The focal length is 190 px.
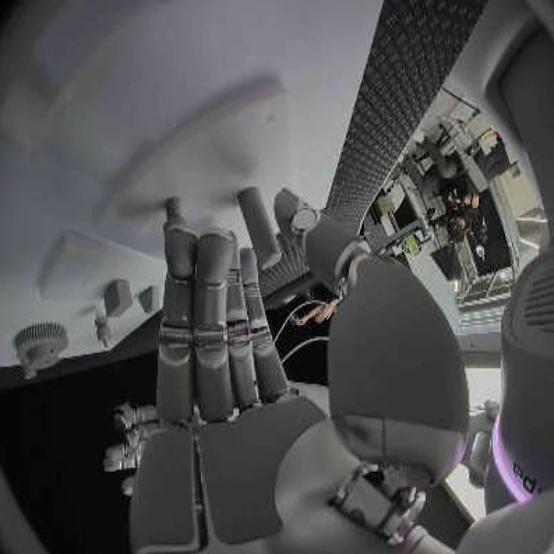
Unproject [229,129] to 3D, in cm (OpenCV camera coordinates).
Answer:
(-2.3, -5.6, 7.8)

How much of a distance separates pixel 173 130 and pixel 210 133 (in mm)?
17

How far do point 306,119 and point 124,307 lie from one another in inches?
6.32

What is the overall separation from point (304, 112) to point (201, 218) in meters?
0.085

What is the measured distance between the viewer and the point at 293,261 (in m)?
0.408

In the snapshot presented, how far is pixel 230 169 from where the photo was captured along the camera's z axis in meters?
0.101

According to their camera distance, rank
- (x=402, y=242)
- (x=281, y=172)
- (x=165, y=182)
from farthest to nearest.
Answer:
(x=402, y=242) → (x=281, y=172) → (x=165, y=182)

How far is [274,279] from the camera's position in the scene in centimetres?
47.2

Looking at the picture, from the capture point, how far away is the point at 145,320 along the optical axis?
0.241 m

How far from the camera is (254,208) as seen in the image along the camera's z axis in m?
0.113

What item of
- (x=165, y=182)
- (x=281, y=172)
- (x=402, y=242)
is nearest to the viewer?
(x=165, y=182)

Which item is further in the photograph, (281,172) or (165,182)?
(281,172)

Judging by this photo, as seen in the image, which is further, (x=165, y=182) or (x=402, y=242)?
(x=402, y=242)

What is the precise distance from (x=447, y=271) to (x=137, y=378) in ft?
10.795

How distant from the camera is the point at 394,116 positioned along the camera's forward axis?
4.66 inches

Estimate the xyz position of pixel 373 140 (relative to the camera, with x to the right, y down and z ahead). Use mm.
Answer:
(85, -102, 141)

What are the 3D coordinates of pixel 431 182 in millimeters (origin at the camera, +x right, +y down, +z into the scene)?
(1788, -933, 1635)

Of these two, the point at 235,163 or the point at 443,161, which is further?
the point at 443,161

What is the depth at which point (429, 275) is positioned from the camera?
8.407 feet

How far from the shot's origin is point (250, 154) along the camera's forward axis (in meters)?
0.099

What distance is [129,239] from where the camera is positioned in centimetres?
9.8

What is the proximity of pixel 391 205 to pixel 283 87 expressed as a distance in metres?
1.468

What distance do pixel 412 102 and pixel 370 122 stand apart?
0.149 feet
